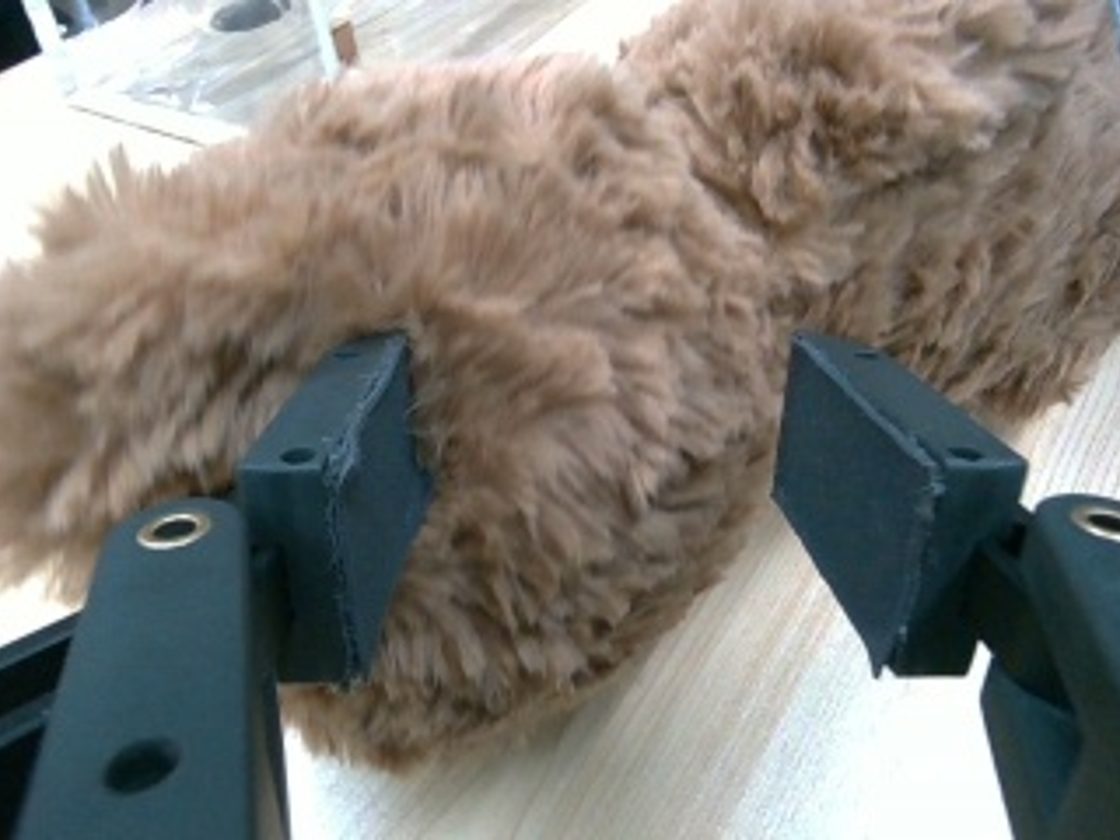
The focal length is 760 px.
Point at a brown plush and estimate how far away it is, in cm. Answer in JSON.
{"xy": [862, 169], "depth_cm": 14.3}
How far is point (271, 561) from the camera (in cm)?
7.5
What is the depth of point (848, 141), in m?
0.14
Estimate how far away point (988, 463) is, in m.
0.08
